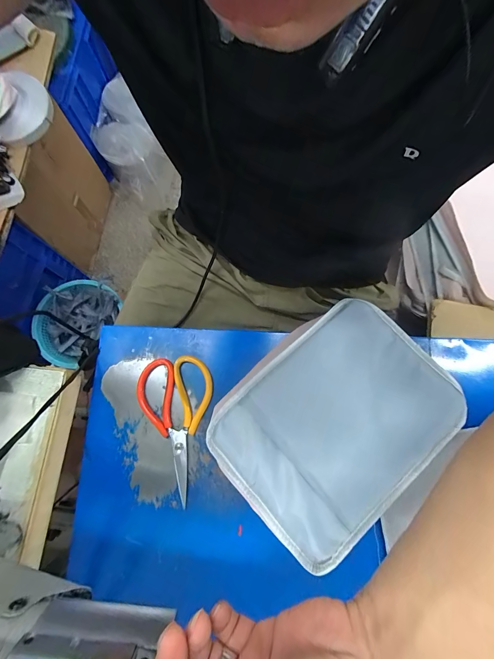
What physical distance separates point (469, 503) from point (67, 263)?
3.825ft

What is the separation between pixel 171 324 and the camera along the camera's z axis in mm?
545

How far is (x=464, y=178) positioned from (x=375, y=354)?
0.27m

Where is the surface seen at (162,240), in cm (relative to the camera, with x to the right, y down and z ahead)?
(-15.6, -16.5, 53.9)

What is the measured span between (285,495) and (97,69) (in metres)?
1.44

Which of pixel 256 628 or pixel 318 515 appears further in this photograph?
pixel 318 515

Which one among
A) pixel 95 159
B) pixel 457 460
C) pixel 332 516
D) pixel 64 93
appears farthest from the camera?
pixel 95 159

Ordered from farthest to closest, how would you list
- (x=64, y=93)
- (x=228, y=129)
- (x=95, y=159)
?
(x=95, y=159)
(x=64, y=93)
(x=228, y=129)

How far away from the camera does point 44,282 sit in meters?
0.89

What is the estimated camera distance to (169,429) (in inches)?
15.90

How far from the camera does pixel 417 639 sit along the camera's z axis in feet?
0.47

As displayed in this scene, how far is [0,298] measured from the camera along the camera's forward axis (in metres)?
0.75

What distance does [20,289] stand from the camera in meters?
0.81

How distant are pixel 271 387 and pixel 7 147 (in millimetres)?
848

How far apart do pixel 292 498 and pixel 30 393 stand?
0.35 metres

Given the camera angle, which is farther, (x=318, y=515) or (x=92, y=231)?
(x=92, y=231)

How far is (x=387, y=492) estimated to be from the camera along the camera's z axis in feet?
1.24

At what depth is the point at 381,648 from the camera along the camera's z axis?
14.5 centimetres

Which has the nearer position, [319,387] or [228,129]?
[228,129]

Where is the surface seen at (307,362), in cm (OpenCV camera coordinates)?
(8.8, 4.8, 42.3)

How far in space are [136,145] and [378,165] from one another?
1.11m

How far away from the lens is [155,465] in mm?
400

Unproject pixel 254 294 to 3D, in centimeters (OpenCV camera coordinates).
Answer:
(1.3, -6.1, 50.6)
